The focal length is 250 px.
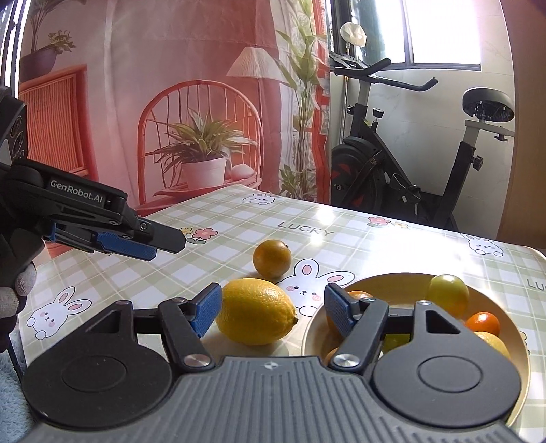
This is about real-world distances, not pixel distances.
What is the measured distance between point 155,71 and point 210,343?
69.1 cm

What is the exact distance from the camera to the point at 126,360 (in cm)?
5.2

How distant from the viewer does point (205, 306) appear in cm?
9.9

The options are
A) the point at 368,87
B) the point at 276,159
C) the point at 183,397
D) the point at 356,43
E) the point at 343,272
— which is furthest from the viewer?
the point at 356,43

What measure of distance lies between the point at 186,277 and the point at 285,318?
16.0cm

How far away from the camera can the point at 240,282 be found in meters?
0.20

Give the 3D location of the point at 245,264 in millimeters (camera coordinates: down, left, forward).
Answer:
(49, 31, 318)

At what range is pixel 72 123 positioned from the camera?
1.503ft

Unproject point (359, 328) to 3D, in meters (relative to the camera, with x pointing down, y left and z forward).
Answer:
(0.032, -0.028, 0.072)

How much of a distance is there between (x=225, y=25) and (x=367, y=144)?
2.660 feet

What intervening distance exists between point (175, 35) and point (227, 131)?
356 millimetres

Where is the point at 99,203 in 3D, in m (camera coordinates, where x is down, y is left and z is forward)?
(-0.012, 0.096, 0.120)

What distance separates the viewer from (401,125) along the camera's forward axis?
46.89 inches

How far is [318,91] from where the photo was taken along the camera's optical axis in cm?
102.9

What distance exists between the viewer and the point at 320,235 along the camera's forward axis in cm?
38.4

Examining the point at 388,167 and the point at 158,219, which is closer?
the point at 158,219

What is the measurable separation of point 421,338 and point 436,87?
4.419 ft

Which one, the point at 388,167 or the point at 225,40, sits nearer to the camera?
the point at 225,40

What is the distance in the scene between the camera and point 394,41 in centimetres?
112.5

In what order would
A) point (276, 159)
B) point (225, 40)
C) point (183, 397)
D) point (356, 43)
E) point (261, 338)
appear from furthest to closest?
point (356, 43)
point (276, 159)
point (225, 40)
point (261, 338)
point (183, 397)

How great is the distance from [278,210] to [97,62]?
0.61 metres

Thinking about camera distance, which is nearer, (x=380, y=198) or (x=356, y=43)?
(x=380, y=198)

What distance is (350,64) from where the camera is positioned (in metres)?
1.03
